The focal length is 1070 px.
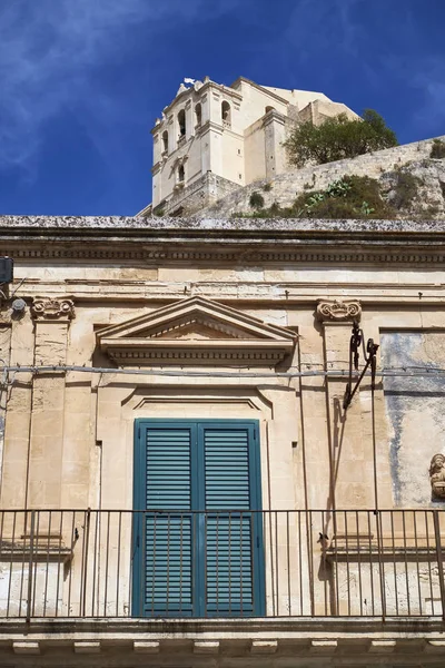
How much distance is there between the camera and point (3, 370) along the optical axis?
12.0 m

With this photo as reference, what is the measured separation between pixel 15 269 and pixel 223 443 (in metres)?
3.21

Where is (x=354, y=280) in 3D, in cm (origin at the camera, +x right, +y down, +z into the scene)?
(157, -64, 1275)

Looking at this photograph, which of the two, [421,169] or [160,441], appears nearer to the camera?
[160,441]

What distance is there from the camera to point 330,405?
39.5 ft

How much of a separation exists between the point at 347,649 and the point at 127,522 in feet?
8.98

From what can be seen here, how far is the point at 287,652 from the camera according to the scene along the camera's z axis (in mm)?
10039

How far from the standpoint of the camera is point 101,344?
12039mm

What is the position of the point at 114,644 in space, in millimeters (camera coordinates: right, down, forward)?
(-998, 2850, 9844)

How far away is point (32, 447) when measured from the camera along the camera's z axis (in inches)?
456

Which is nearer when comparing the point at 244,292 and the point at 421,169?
the point at 244,292

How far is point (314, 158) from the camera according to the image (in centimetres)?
7581

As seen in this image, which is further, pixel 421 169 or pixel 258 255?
pixel 421 169

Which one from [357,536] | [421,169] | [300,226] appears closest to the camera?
[357,536]

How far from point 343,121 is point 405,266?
65.4 metres

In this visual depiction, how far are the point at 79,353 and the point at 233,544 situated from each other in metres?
2.79

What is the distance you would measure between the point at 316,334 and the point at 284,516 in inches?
86.7

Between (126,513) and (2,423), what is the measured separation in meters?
1.72

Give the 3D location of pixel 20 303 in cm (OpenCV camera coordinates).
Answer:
(-232, -35, 1230)

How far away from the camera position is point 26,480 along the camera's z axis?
37.7 ft

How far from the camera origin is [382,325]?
1255 centimetres

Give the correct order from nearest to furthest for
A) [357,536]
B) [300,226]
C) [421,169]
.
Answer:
[357,536]
[300,226]
[421,169]

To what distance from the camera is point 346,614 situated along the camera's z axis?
10875mm
